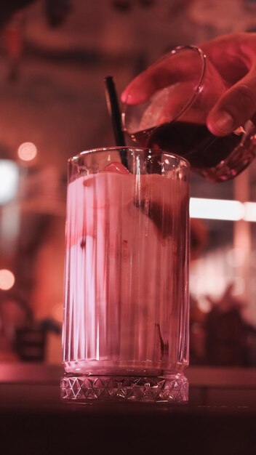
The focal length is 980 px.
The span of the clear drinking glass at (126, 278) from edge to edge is 7 cm.
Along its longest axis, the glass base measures 7 cm.
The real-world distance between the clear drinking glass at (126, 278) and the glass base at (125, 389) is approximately 6 cm.
